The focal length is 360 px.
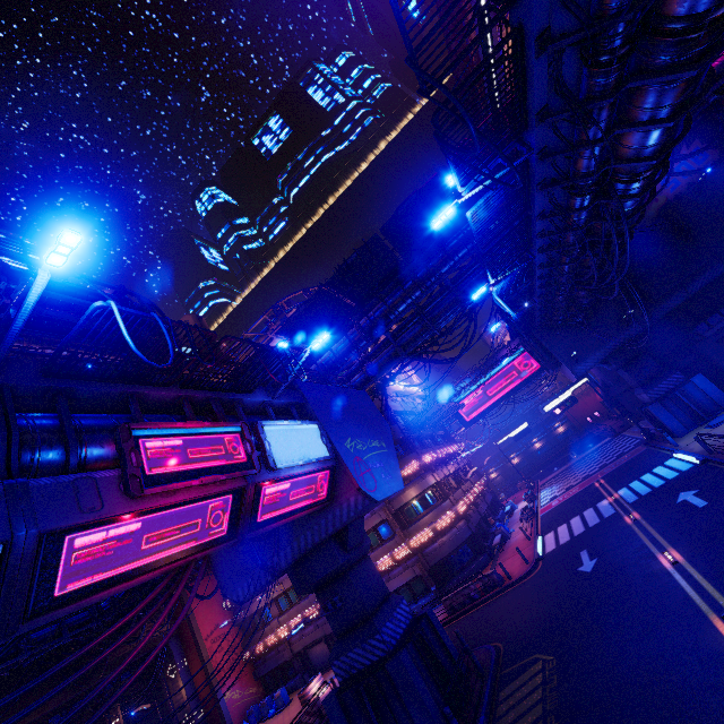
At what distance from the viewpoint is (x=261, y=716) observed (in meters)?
29.6

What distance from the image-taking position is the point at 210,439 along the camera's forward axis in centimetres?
946

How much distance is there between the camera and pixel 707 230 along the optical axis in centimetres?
2689

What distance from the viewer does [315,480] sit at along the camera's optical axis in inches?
520

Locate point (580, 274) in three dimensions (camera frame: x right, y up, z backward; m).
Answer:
(12.01, 4.81, -19.86)

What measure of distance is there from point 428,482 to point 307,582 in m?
17.0

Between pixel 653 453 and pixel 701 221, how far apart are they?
58.0 feet

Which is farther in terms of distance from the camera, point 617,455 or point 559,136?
point 617,455

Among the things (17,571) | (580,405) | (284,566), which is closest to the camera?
(17,571)

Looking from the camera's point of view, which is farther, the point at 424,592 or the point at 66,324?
the point at 424,592

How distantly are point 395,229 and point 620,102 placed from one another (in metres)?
12.4

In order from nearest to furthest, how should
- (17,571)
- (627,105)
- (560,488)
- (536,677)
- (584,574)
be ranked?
1. (17,571)
2. (627,105)
3. (536,677)
4. (584,574)
5. (560,488)

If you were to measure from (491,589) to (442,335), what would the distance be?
52.0 ft

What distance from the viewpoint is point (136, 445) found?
25.3 feet

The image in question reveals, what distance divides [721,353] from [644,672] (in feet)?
82.7

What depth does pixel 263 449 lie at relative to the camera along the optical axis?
11.0 m

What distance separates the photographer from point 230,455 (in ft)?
31.9

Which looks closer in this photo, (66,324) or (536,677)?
(536,677)

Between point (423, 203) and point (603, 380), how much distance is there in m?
40.6

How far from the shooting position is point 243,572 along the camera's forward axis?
17.5 meters

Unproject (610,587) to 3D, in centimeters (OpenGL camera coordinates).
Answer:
(991, -901, -1445)

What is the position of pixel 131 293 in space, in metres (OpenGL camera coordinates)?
(-12.40, 3.69, -19.50)

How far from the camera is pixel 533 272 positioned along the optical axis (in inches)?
743
